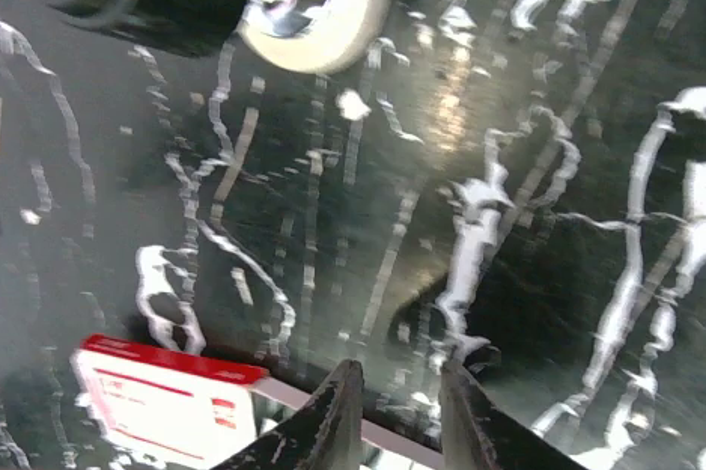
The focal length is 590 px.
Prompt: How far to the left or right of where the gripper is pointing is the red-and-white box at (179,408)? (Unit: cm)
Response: left: 7.2

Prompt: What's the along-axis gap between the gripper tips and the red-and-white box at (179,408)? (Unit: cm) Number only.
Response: 1.4

